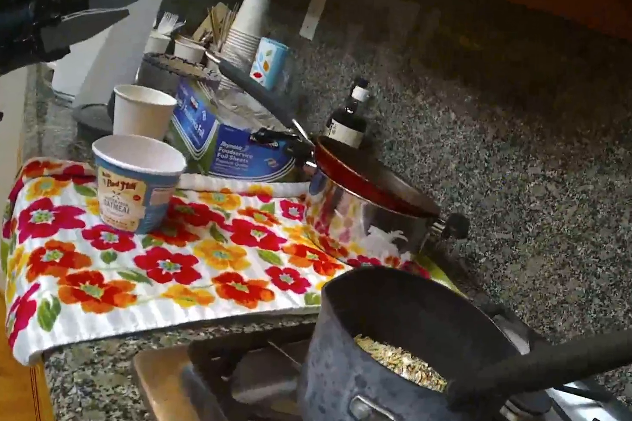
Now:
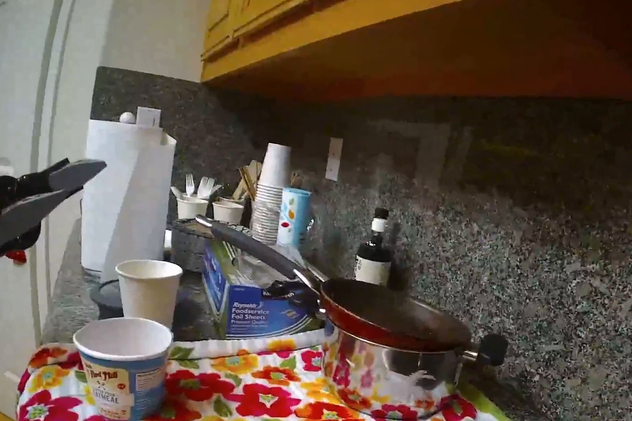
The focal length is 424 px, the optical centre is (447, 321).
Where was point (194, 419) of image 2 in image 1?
[194, 239]
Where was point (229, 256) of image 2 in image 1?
[207, 97]
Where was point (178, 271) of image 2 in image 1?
[172, 102]
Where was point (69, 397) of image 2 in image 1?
[71, 206]
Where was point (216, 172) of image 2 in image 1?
[180, 9]
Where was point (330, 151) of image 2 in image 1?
[309, 8]
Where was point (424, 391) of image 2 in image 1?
[397, 249]
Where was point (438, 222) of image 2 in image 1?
[416, 103]
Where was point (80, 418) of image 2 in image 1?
[87, 225]
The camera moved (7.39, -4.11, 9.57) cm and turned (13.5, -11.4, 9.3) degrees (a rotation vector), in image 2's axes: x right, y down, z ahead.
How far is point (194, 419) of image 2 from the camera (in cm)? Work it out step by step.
Same point in image 1: (194, 239)
Lens distortion: too large to triangulate
Depth by eye: about 43.6 cm
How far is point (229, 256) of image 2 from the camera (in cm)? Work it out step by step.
Same point in image 1: (207, 97)
Lens distortion: too large to triangulate
Depth by eye: about 74.8 cm
